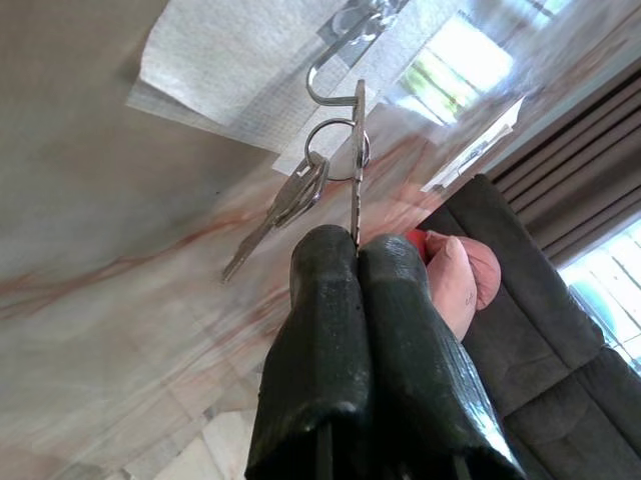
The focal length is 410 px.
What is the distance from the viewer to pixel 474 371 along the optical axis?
6.3 cm

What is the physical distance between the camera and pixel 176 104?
0.088 m

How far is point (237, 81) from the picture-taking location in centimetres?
9.4

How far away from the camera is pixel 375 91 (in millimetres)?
143

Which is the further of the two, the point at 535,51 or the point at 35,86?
the point at 535,51

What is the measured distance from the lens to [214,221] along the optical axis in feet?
0.468

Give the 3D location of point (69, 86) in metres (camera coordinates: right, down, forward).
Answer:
(-0.045, -0.027, 0.071)

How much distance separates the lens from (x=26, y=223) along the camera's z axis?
0.291 feet

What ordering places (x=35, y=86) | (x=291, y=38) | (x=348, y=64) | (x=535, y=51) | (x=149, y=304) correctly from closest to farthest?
(x=35, y=86), (x=291, y=38), (x=348, y=64), (x=149, y=304), (x=535, y=51)

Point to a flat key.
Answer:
[358,150]

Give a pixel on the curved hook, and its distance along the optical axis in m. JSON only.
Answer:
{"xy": [309, 79], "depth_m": 0.109}

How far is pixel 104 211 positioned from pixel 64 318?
52 millimetres

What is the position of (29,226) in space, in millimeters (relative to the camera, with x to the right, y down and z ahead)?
(-66, -3, 90)

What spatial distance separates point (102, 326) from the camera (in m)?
0.150

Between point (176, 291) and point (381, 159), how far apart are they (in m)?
0.118

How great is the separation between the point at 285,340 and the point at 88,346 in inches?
4.99

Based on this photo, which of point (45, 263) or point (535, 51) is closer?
point (45, 263)

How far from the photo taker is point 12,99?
0.221 feet

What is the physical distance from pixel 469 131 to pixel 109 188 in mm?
274
